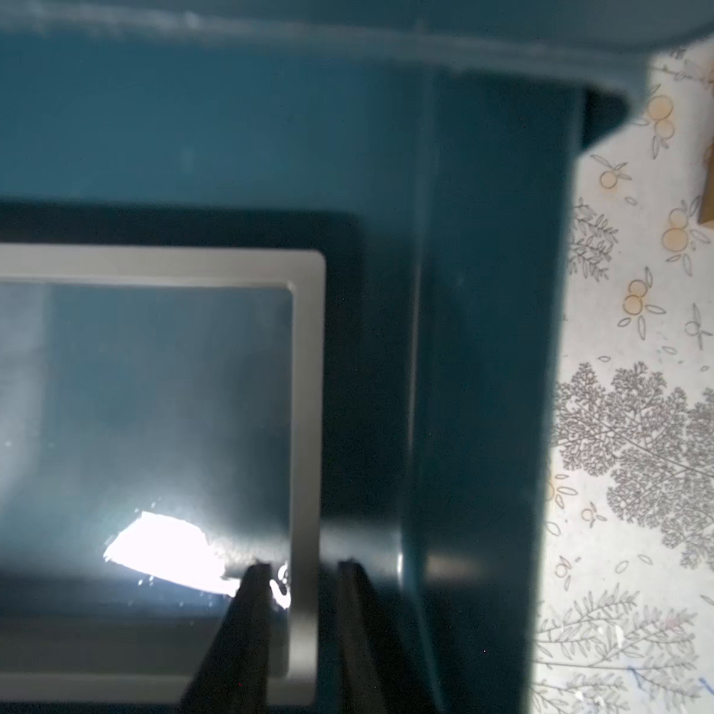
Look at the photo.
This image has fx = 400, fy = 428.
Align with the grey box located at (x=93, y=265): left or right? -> left
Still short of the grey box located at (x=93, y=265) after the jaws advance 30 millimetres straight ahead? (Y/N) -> N.
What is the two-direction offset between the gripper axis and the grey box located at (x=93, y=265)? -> Left: 44 millimetres, then up: 67 millimetres.
